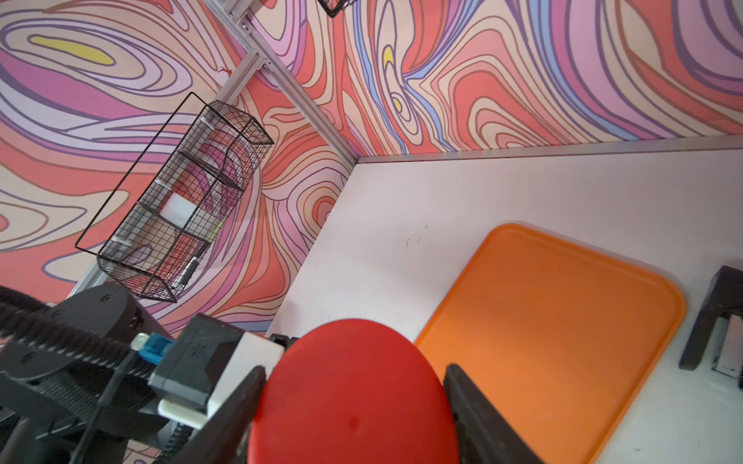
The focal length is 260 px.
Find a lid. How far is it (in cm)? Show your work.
Location: (353, 398)
Edge pixels: (263, 391), (444, 391)
Apparent size = 444 − 263 = 181 px
Real size ≈ 5.6 cm
Depth = focal length × real size / apparent size = 260 × 5.6 / 181 = 8.0 cm
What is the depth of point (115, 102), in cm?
50.6
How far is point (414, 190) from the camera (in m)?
0.629
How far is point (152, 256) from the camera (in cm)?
56.7
